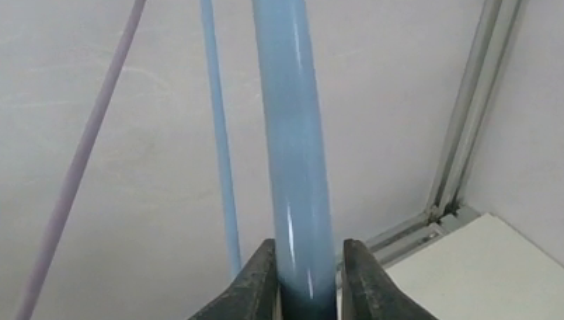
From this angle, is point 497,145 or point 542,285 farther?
point 497,145

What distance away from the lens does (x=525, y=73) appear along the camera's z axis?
645 mm

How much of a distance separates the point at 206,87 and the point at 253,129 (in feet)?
0.228

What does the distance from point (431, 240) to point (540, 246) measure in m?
0.128

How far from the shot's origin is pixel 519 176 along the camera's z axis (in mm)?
688

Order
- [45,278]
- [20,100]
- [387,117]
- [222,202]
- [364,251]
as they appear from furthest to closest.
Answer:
[387,117] → [222,202] → [45,278] → [20,100] → [364,251]

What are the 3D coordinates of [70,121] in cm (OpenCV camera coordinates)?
(-14.5, -2.6, 42.9)

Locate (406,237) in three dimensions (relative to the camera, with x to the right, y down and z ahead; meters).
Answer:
(0.154, 0.096, 0.735)

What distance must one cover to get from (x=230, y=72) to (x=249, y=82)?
0.87 inches

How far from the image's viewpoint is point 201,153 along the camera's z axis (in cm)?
51.1

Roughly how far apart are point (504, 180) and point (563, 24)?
0.657 ft

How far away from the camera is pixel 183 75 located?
1.507ft

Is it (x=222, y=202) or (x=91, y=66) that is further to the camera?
(x=222, y=202)

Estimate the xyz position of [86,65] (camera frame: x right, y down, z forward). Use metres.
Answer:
(-0.129, -0.063, 0.413)

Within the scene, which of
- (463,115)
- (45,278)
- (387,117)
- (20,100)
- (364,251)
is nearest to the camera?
(364,251)

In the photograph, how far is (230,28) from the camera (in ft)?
1.516

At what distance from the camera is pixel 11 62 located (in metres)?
0.384

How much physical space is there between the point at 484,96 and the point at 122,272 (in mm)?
435

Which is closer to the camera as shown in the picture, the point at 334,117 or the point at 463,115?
the point at 334,117

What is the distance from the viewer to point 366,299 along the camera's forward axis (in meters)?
0.101

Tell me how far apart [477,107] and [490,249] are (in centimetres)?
16.6

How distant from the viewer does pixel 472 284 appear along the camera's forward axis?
25.43 inches

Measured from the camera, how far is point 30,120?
410 millimetres
